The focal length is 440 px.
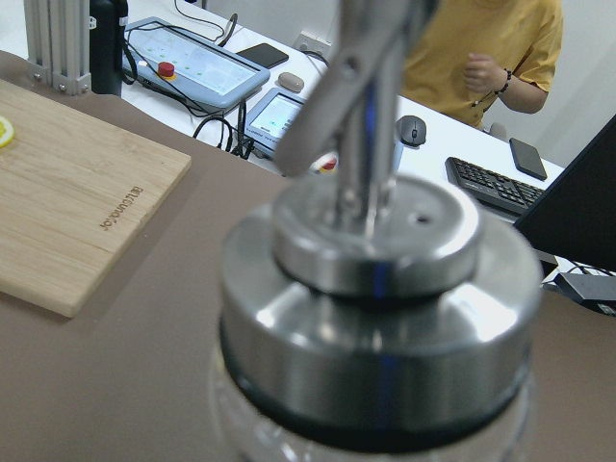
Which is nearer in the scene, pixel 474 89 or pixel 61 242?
pixel 61 242

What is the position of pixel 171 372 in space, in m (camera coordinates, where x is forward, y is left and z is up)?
(0.357, 0.110, -0.114)

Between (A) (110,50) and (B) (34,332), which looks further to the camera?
(A) (110,50)

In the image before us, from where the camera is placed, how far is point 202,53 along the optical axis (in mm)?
917

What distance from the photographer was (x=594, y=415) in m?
0.472

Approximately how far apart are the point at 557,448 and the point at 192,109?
720 millimetres

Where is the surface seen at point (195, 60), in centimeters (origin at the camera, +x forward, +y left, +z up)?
(88.8, 22.6, 33.8)

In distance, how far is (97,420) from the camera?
31.5 centimetres

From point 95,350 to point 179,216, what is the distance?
17.2cm

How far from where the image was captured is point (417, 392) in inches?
5.71

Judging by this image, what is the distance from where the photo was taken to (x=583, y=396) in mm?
486

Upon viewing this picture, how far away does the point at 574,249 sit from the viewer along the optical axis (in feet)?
2.000

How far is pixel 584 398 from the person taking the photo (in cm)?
48.4

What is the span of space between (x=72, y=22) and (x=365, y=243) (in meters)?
0.510

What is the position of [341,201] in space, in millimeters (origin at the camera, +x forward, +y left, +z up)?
(165, -12, 10)

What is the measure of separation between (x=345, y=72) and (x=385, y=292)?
2.83 inches

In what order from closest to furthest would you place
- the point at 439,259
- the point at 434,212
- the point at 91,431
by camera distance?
the point at 439,259, the point at 434,212, the point at 91,431

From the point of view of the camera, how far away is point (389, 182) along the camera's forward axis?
0.523 ft

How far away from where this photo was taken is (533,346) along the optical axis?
1.689 feet

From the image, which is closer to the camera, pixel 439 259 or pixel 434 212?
pixel 439 259

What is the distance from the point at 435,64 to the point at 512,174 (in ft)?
1.645

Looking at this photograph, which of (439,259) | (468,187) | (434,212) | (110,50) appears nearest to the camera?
(439,259)

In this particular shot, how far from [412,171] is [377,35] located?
0.809 meters
